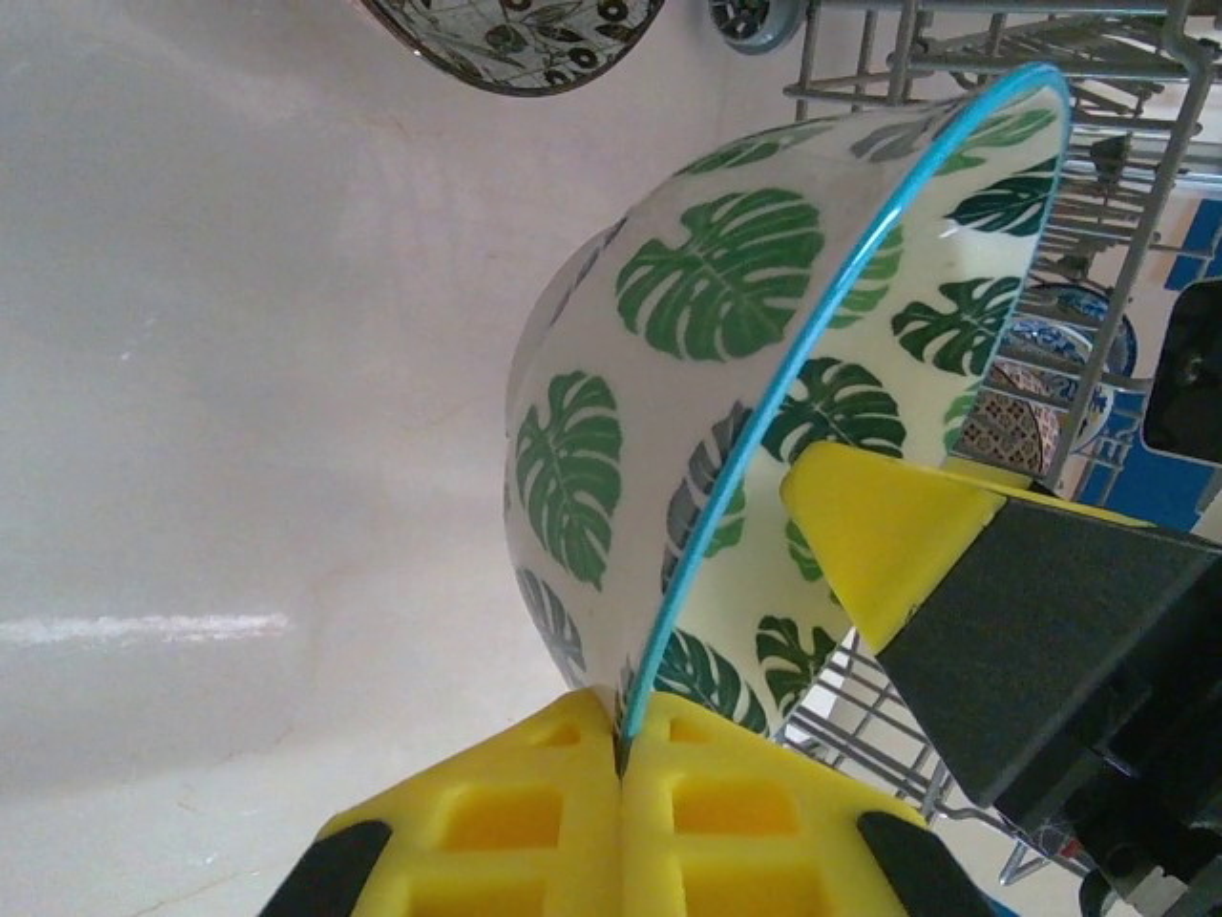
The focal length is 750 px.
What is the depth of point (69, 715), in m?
0.19
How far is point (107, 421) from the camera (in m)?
0.17
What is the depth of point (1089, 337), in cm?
54.7
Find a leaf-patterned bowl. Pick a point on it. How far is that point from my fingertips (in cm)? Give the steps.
Where the fingertips would meet: pixel (624, 737), depth ≈ 9.4 cm
Leaf-patterned bowl: pixel (816, 285), depth ≈ 6.9 cm
Ahead = object depth − fingertip depth = 6.9 − 9.4 = -2.5 cm
Right of the fingertips ≈ 1.7 cm
Down from the fingertips ≈ -5.1 cm
Total distance = √(ahead² + right² + down²) = √((-2.5)² + 1.7² + (-5.1)²) = 5.9 cm
